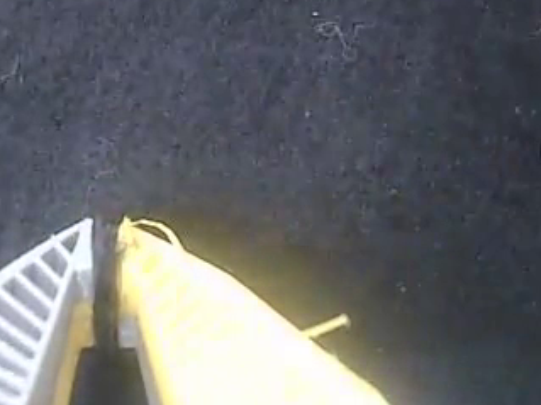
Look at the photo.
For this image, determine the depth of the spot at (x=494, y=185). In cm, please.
15

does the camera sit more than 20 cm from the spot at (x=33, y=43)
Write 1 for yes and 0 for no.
0

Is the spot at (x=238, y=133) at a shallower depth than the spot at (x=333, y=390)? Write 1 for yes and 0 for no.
0

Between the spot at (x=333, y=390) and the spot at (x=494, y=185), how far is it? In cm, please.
8

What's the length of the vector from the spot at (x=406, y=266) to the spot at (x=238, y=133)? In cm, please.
4

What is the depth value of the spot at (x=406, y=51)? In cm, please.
15

